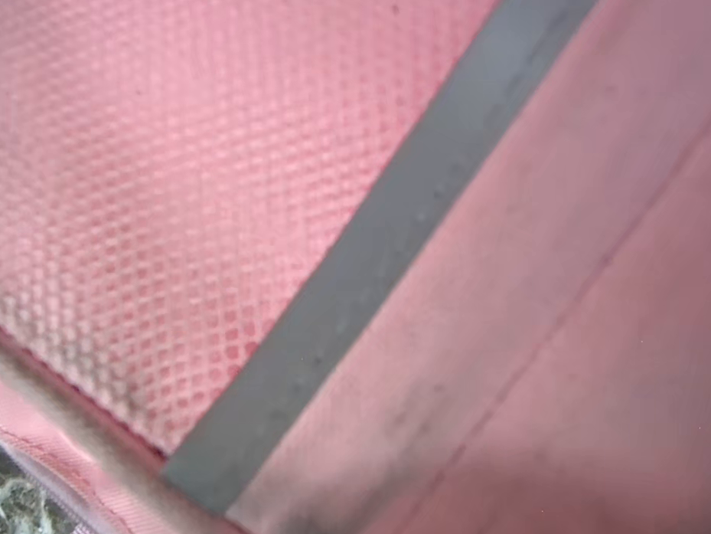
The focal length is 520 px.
> Please report the distance between the lens and the spot at pixel (x=220, y=24).
The spot at pixel (x=220, y=24) appears at a camera distance of 6.9 cm.
> Work out how far the spot at pixel (x=267, y=159) is from the spot at pixel (x=14, y=155).
A string stretched from the spot at pixel (x=267, y=159) to the spot at pixel (x=14, y=155) would measure 3.7 cm.
> How far back from the lens is the spot at pixel (x=267, y=159)?
The camera is separated from the spot at pixel (x=267, y=159) by 6.7 cm.
> What is the Euclidean distance between the spot at pixel (x=115, y=316) and the spot at pixel (x=220, y=24)?
In the real scene, the spot at pixel (x=115, y=316) and the spot at pixel (x=220, y=24) are separated by 3.9 cm, point to point.
